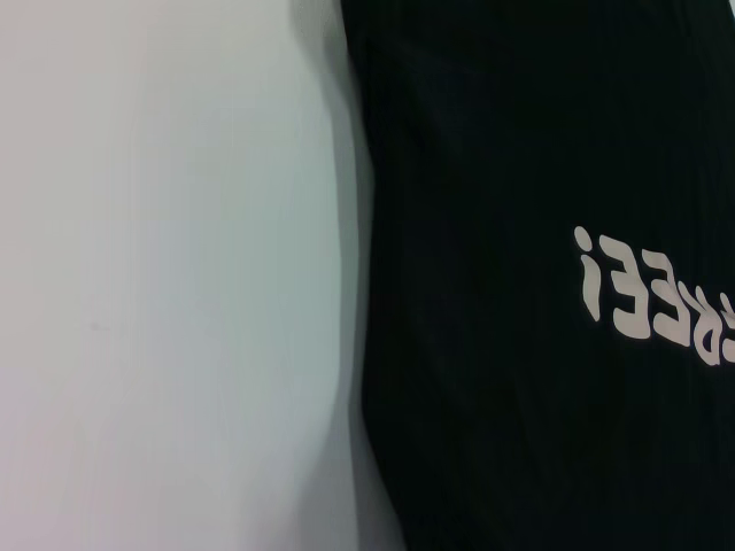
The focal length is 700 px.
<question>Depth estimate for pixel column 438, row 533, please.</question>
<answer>219 millimetres</answer>
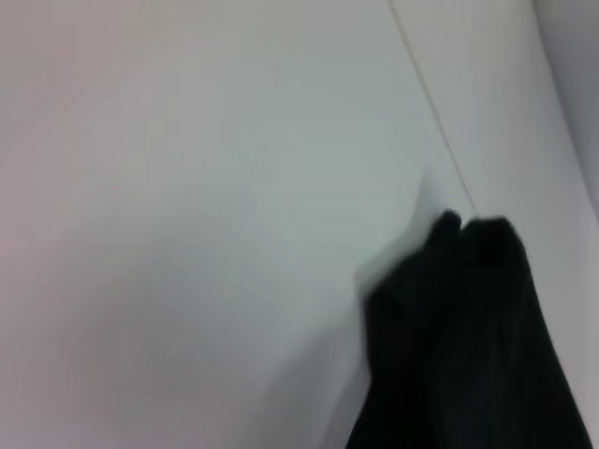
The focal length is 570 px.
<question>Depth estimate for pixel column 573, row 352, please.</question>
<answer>589 millimetres</answer>
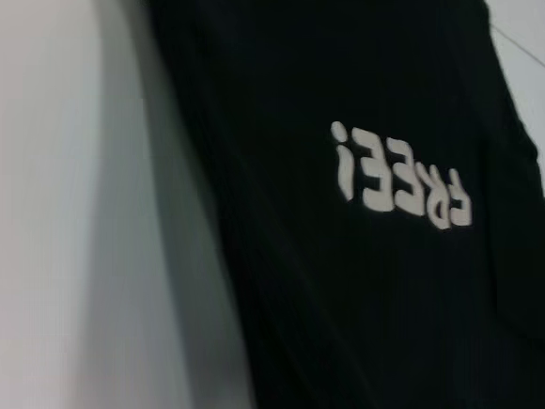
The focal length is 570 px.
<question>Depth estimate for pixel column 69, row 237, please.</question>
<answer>194 millimetres</answer>
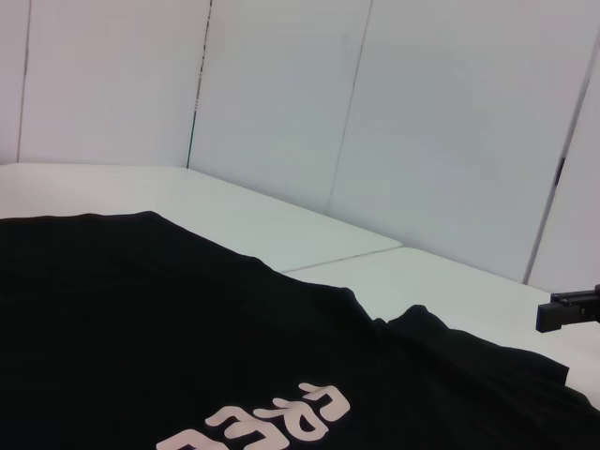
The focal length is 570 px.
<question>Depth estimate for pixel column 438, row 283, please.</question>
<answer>767 millimetres</answer>
